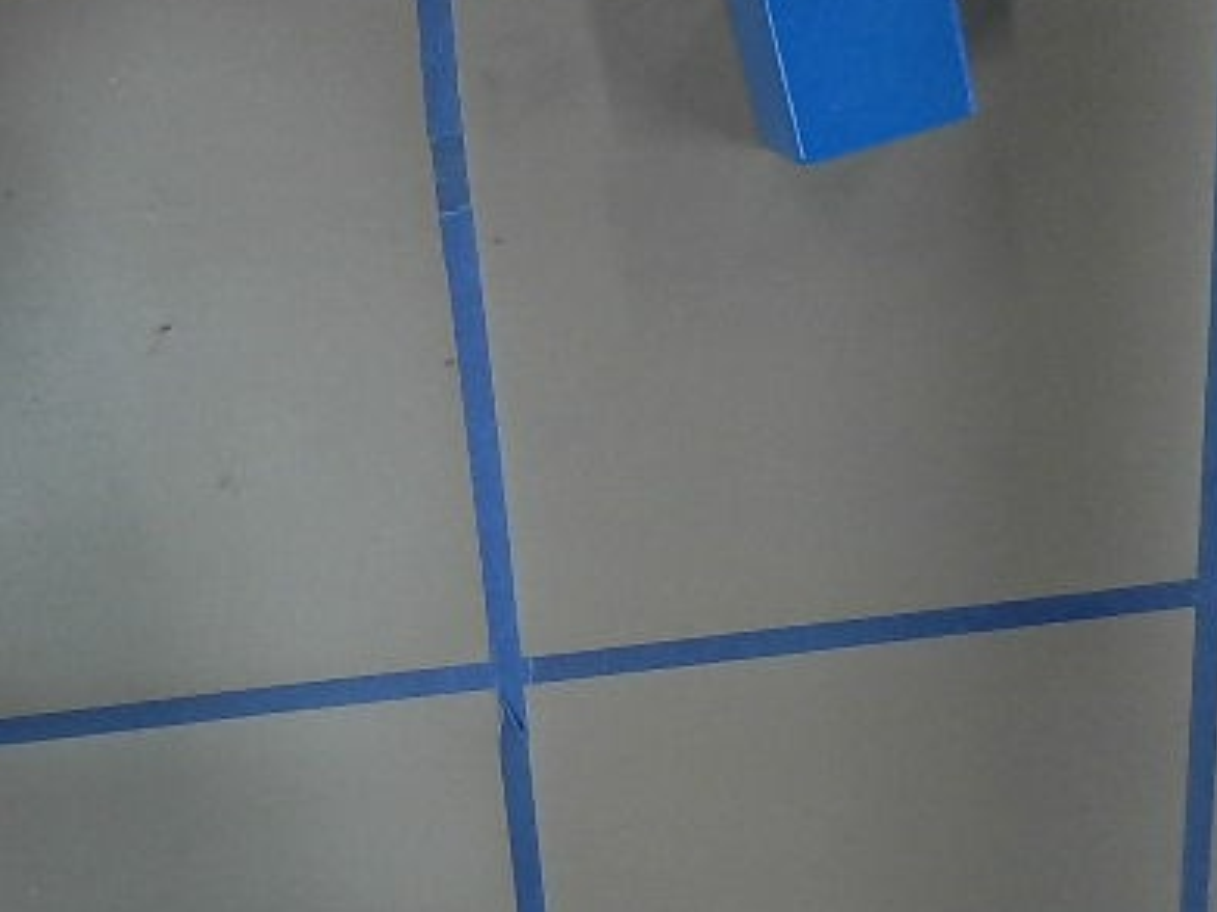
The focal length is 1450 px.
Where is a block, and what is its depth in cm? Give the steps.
Pixel: (851, 38)
Endpoints: (748, 81), (961, 21)
Size in the image = √((961 - 748)² + (81 - 21)²) = 221 px
True size ≈ 5.9 cm
Depth = focal length · true size / size in the image = 1450 · 5.9 / 221 = 38.7 cm
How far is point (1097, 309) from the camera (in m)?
0.457
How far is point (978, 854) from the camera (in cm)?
51.7
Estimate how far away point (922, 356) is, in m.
0.460
